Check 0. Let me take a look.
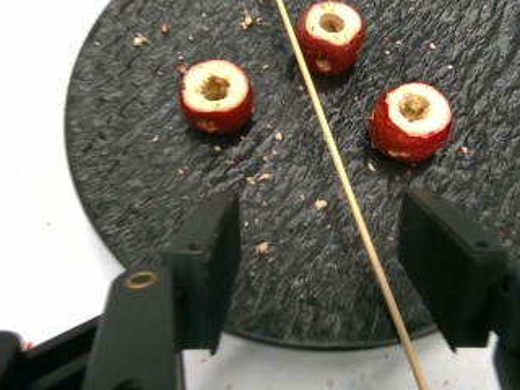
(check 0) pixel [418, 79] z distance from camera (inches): 6.2
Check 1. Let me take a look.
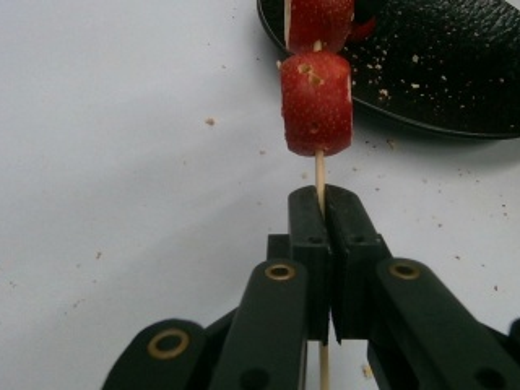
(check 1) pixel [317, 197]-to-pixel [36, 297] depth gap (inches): 1.0
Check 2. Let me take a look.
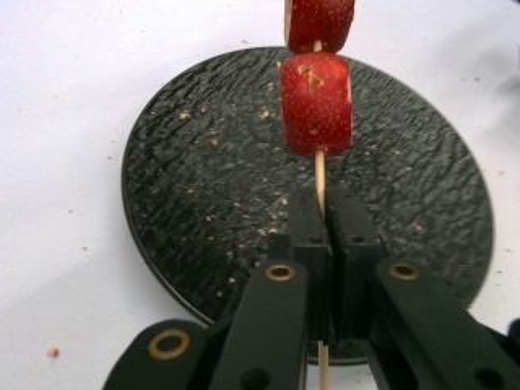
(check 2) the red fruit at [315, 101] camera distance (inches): 3.7
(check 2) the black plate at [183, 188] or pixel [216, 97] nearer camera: black plate at [183, 188]
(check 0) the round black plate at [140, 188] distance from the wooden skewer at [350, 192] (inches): 3.1
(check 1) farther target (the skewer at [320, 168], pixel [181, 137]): pixel [181, 137]
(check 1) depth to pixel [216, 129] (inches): 7.1
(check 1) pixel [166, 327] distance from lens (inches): 2.4
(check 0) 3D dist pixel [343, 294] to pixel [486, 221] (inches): 2.4
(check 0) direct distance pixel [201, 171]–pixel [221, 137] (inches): 0.7
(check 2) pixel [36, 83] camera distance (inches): 9.2
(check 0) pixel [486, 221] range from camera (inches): 4.9
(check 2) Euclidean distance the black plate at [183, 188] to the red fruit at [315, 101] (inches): 4.4
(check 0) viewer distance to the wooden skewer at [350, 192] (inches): 5.2
